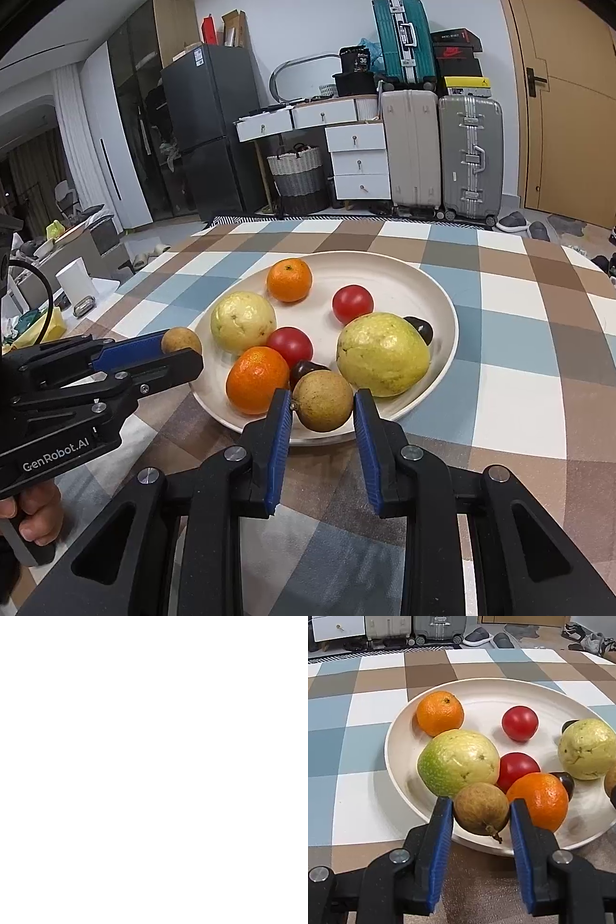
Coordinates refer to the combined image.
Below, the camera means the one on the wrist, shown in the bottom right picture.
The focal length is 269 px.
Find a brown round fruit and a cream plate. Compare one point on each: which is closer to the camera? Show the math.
Brown round fruit: pixel (481, 809), depth: about 11.0 cm
Cream plate: pixel (581, 833), depth: about 16.3 cm
Comparison: 11.0 < 16.3
Closer to the camera: brown round fruit
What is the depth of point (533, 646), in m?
2.015
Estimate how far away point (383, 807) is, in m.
0.174
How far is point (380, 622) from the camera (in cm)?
158.7
